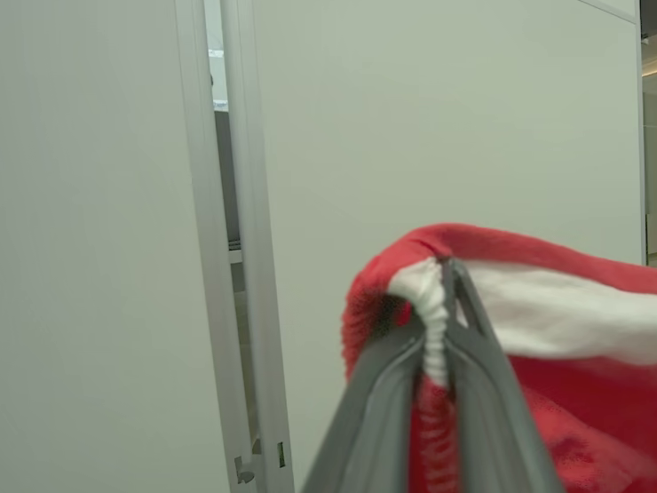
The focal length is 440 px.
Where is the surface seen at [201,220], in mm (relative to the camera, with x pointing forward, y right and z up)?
(542, -144, 30)

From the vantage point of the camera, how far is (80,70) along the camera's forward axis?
1.588ft

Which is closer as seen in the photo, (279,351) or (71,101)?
(71,101)

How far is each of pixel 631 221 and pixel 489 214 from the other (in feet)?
1.633

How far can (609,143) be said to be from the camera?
0.896 meters

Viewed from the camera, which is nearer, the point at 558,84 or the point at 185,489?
the point at 185,489

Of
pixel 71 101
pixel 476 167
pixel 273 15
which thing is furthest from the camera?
pixel 476 167

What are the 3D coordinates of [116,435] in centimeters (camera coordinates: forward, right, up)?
(51.6, -22.6, -20.6)

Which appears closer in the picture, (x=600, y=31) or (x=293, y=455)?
(x=293, y=455)

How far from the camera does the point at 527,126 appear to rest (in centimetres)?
77.6

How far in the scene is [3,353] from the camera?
47.3 centimetres

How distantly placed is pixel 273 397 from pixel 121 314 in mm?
207

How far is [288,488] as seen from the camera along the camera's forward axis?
1.962 feet

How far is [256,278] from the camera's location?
573 mm

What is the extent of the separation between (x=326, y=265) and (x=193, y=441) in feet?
0.870

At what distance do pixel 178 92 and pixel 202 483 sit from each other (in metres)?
0.459

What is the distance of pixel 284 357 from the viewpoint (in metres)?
0.591

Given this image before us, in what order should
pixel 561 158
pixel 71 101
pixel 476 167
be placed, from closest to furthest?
pixel 71 101, pixel 476 167, pixel 561 158

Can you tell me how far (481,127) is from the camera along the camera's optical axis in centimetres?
72.6

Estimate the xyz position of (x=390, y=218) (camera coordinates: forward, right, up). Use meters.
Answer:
(0.650, 0.094, 0.044)

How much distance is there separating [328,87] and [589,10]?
2.278ft

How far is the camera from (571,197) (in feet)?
2.748

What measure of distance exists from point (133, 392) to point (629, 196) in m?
1.068
